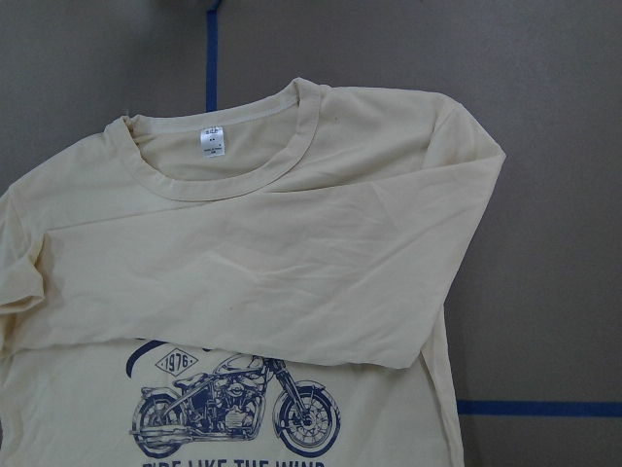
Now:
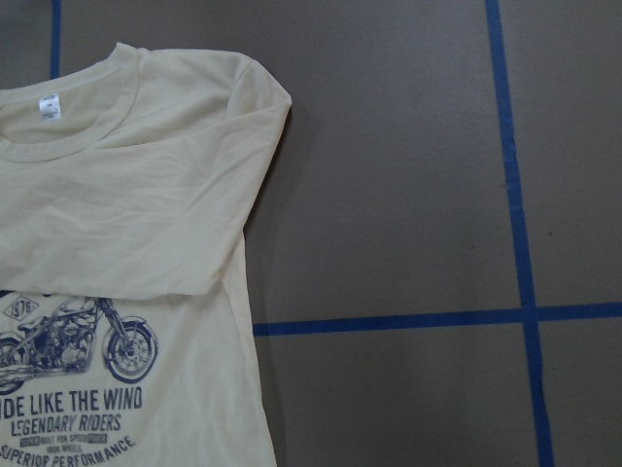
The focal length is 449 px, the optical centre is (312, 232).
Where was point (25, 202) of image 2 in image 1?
[184, 245]
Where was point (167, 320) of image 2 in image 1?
[351, 388]
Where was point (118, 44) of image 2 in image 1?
[296, 78]
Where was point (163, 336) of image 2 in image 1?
[346, 406]
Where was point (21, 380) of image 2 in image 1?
[178, 443]
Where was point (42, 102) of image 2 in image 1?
[203, 136]
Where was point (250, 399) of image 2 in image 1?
out of view
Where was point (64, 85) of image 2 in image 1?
[229, 118]
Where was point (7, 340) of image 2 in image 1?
[161, 396]
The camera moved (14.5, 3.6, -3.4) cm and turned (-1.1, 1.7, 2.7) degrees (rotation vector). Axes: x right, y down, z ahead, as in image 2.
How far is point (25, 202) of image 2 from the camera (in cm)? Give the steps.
In image 1: (184, 245)
Lens distortion: small
Corrected for the turn = (184, 245) rotated by (1.1, -1.7, -2.7) degrees = (170, 243)
Parallax in x = 170 - 25 = 145 px
Pixels from centre = 170 - 312 = -142 px
Depth = (focal length × move right - pixels from centre × move ahead) / parallax = (449 × 14.5 - (-142) × (-3.4)) / 145 = (6510.5 - 482.8) / 145 = 6027.7 / 145 = 41.6 cm
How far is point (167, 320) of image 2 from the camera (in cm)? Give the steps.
In image 1: (351, 388)
Lens distortion: small
Corrected for the turn = (351, 388) rotated by (1.1, -1.7, -2.7) degrees = (344, 376)
Parallax in x = 344 - 167 = 177 px
Pixels from centre = 344 - 312 = 32 px
Depth = (focal length × move right - pixels from centre × move ahead) / parallax = (449 × 14.5 - 32 × (-3.4)) / 177 = (6510.5 - (-108.8)) / 177 = 6619.3 / 177 = 37.4 cm
